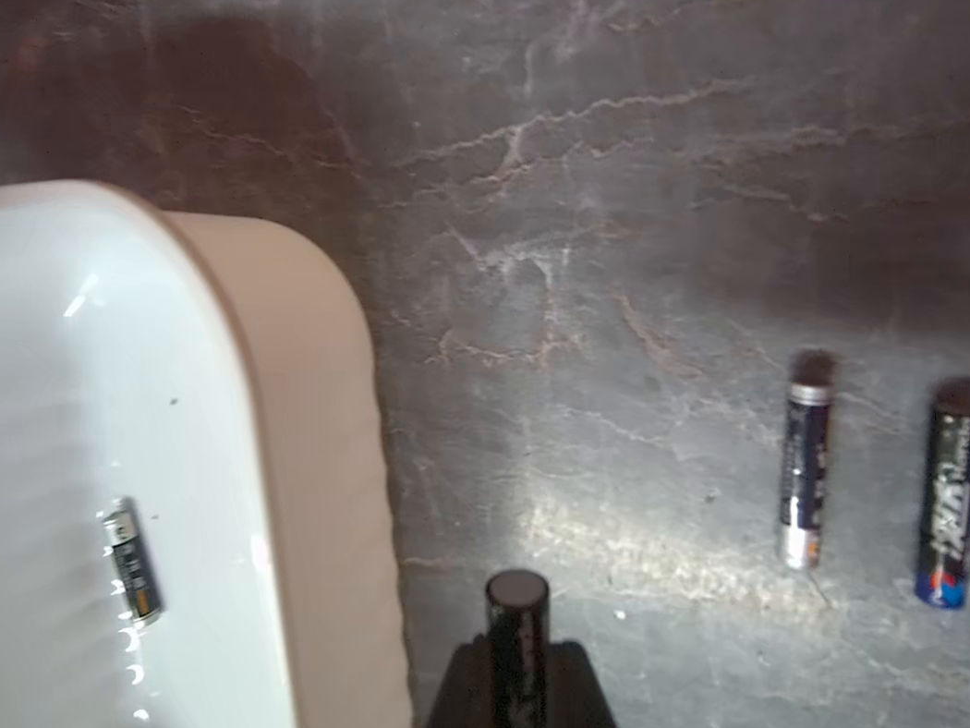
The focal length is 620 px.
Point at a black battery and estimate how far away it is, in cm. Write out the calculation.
Location: (946, 517)
Edge pixels: (939, 607), (955, 398)
Apparent span = √((955 - 939)² + (607 - 398)²) = 210 px
Actual span ≈ 4.3 cm
Distance from the camera = focal length · actual span / apparent span = 620 · 4.3 / 210 = 12.7 cm
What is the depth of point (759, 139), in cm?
14.4
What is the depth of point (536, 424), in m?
0.178
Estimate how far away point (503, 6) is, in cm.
16.1
